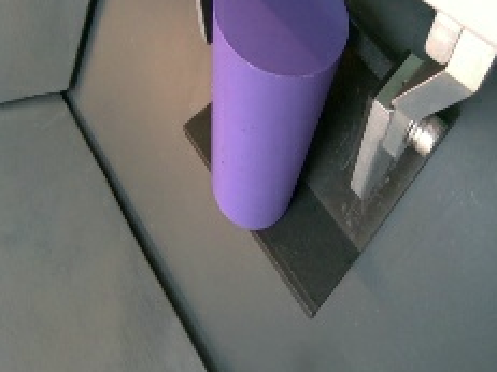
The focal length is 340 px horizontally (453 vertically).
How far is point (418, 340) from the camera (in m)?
0.187
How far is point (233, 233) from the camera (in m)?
0.253
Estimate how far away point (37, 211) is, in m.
0.315
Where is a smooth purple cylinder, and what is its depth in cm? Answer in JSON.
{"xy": [280, 37], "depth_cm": 11.4}
